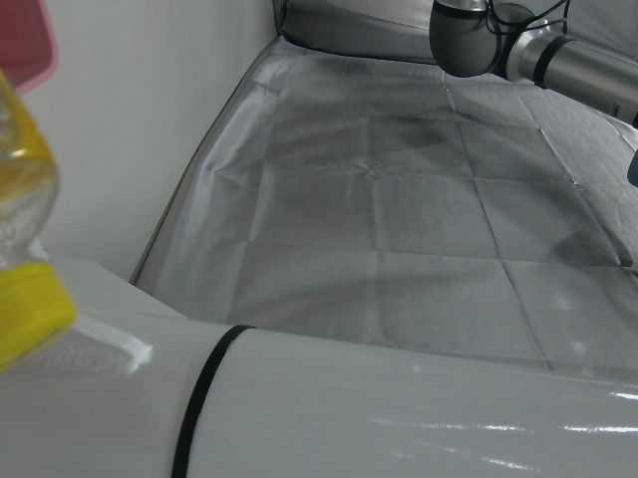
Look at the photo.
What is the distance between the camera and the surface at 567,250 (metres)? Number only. 0.626
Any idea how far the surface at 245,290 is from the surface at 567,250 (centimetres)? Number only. 43.6
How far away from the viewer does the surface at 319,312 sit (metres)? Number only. 0.514
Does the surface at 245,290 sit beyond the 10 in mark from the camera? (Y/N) Y.
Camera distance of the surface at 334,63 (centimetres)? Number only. 102.4
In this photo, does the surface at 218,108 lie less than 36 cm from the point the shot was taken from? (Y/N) N.
